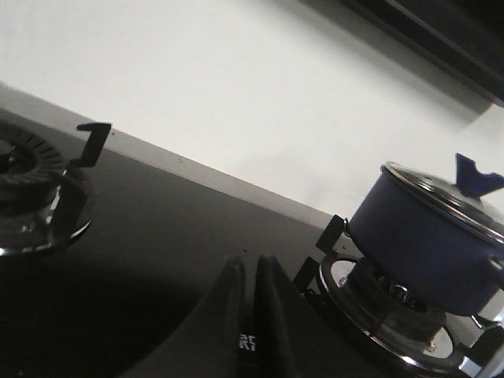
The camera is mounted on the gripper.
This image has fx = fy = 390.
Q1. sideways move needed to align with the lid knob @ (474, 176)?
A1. Just about 220 mm to the right.

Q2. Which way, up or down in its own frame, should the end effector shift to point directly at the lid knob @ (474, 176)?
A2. It's down in the gripper's frame.

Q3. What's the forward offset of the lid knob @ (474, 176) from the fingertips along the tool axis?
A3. Still 257 mm.

